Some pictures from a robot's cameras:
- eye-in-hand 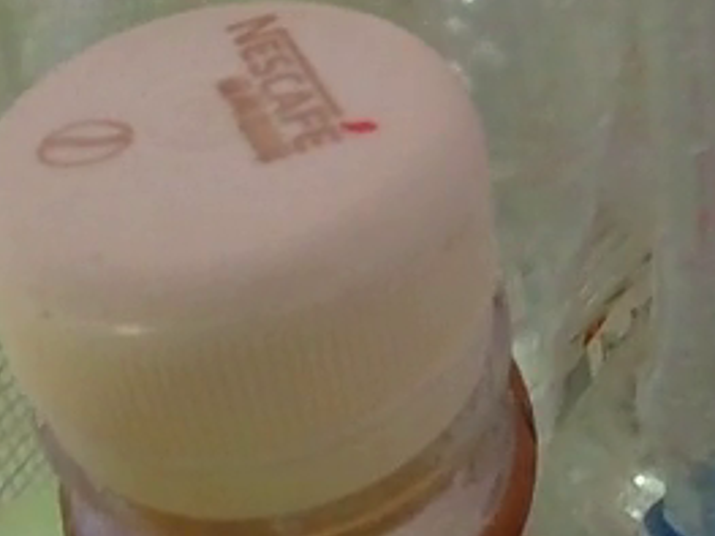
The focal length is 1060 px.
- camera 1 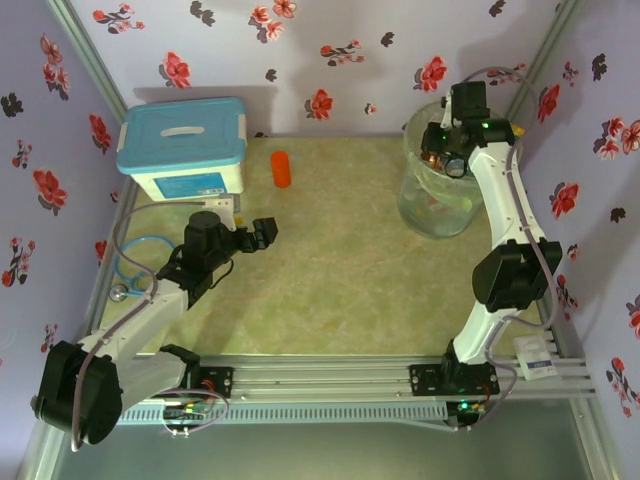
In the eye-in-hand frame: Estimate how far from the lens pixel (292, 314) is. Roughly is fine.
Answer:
around 57mm
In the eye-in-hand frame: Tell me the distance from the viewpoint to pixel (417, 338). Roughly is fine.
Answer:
around 63mm
